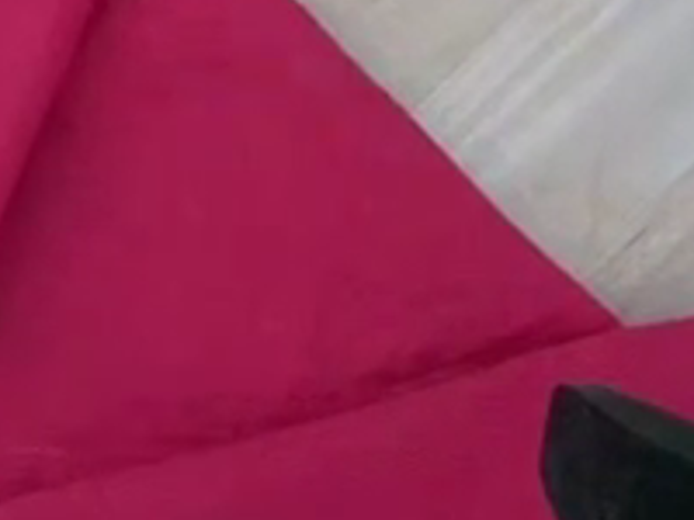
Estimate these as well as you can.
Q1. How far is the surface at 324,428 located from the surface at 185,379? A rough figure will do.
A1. Roughly 3 centimetres.

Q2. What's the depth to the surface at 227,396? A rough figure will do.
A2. 25 centimetres.

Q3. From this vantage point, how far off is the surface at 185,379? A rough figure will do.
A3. Approximately 25 centimetres.

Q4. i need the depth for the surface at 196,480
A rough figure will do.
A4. The depth is 24 centimetres.

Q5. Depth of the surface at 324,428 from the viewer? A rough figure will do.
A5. Close to 24 centimetres.

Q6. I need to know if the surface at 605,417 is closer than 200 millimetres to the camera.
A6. Yes.

